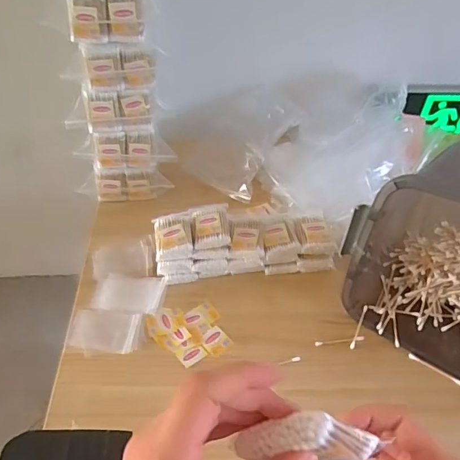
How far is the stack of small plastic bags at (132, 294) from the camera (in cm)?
71.8
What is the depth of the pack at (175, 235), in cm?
70.8
